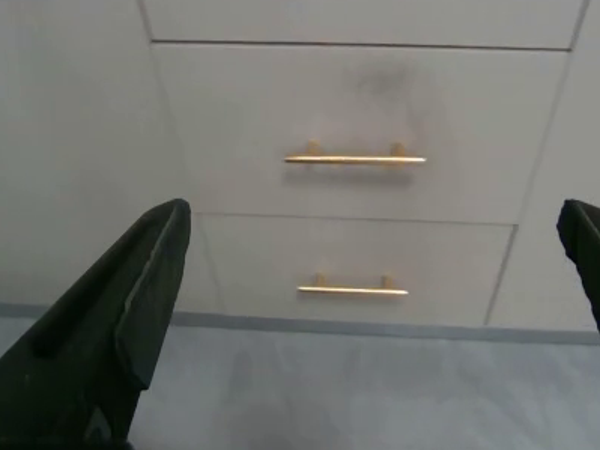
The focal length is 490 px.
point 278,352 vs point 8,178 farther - point 278,352
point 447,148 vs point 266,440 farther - point 266,440
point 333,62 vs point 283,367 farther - point 283,367
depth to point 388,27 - 45.0 centimeters
